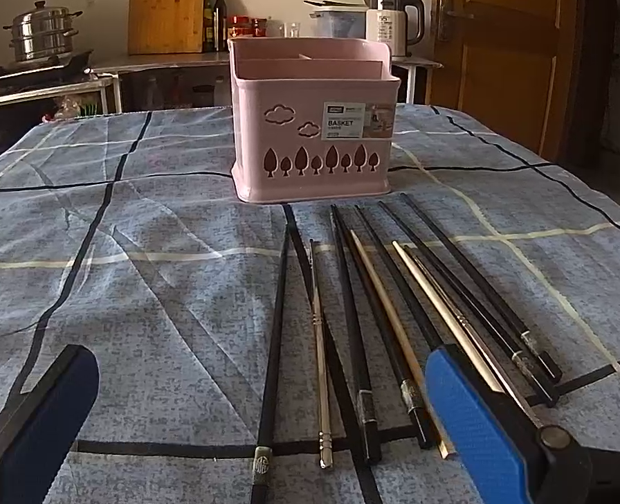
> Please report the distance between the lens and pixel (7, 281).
Looking through the camera, pixel (7, 281) is about 24.6 cm away.
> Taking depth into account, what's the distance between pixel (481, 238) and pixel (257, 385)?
The 3D distance between pixel (481, 238) and pixel (257, 385) comes to 22.6 cm.
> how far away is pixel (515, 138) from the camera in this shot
Pixel (515, 138) has a depth from the camera of 170.2 cm.
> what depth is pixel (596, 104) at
The camera depth at pixel (596, 104) is 261.6 cm.
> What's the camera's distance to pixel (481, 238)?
The range from the camera to pixel (481, 238) is 33.2 cm.
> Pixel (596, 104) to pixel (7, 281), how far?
Taking depth into account, pixel (596, 104) and pixel (7, 281) are 360.5 cm apart.
